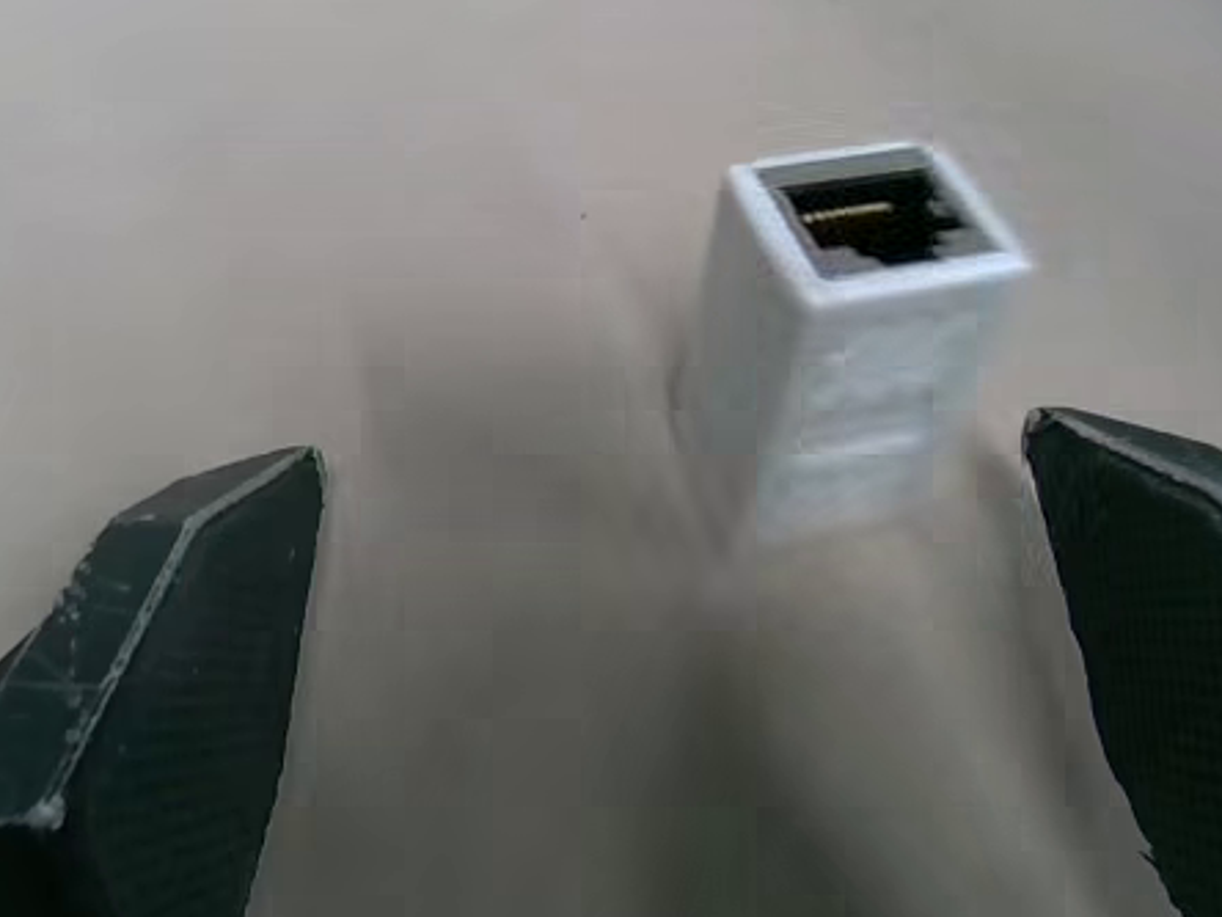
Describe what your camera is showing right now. Two dark gripper fingers reach in from the left and right edges over a plain, pale surface. A small white block-shaped connector stands upright between them, closer to the right finger, with a dark socket opening facing up and a row of gold-coloured contacts inside.
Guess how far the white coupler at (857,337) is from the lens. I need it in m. 0.091 meters
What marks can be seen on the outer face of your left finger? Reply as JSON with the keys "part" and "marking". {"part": "left gripper finger", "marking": "pale scratches and scuffs"}
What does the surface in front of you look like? It is a plain, pale greyish-beige surface with soft shadows on it.
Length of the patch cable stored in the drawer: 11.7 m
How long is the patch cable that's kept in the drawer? 11.7 m
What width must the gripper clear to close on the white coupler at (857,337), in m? 0.026 meters
